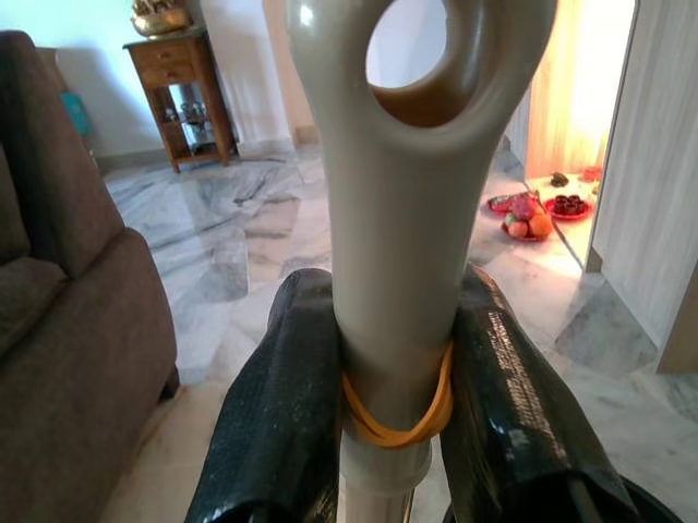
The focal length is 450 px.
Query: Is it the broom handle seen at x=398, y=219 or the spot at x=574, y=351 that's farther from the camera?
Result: the spot at x=574, y=351
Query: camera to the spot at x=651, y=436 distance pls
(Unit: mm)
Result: approx. 840mm
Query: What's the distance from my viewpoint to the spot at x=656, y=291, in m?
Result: approx. 0.935m
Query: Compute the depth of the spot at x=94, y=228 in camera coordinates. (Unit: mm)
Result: approx. 852mm
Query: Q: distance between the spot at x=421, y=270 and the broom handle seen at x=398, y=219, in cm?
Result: approx. 0.8cm
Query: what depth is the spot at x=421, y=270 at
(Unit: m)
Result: approx. 0.062m
